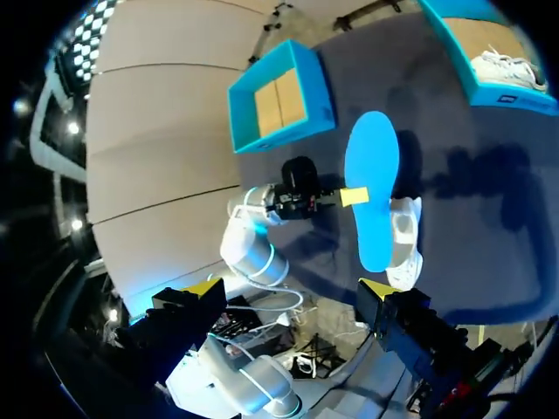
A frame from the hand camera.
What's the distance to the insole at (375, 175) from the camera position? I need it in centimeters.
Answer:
Roughly 24.4 cm from the viewpoint.
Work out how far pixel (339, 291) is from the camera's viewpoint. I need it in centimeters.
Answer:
Roughly 65.8 cm.
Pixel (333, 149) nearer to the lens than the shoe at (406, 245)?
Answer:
No
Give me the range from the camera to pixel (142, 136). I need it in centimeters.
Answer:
It's 114.6 cm away.
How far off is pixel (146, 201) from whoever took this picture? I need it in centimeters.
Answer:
It's roughly 128.8 cm from the lens.
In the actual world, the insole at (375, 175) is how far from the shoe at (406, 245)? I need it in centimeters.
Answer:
27.8 cm
